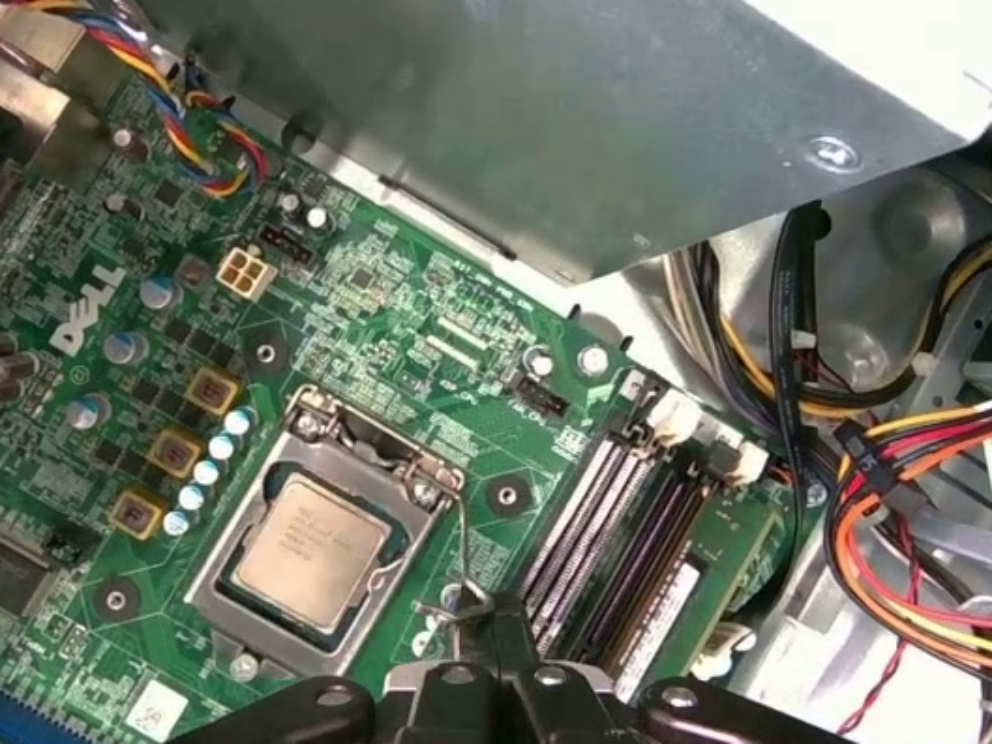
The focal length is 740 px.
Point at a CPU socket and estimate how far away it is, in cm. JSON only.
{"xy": [344, 503], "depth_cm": 19.3}
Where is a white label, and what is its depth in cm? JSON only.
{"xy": [156, 713], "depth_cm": 19.3}
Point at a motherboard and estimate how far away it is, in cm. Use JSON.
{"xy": [235, 437], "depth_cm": 19.3}
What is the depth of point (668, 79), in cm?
8.1
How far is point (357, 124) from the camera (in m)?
0.174
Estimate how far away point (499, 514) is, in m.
0.202
